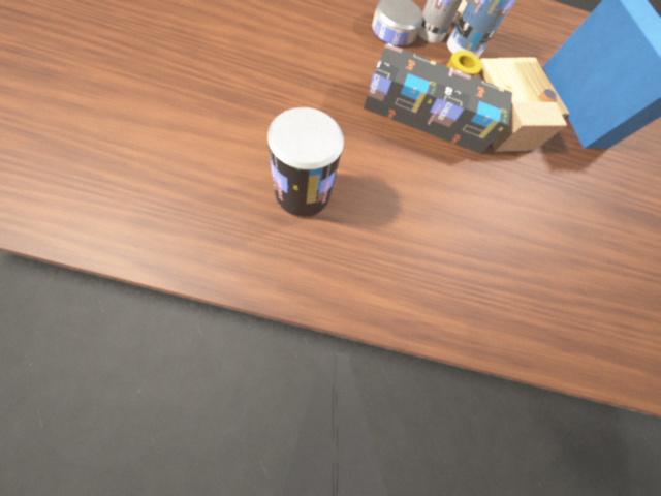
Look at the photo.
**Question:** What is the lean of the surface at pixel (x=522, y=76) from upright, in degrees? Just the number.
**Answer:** 90

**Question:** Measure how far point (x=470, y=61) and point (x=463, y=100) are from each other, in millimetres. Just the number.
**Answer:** 178

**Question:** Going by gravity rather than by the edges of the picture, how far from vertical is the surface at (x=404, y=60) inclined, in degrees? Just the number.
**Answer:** 90

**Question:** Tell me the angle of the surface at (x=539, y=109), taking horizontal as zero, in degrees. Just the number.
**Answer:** 0

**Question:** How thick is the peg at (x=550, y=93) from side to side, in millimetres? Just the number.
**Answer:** 24

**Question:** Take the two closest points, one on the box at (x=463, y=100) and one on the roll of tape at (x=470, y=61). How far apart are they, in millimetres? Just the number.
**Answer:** 73

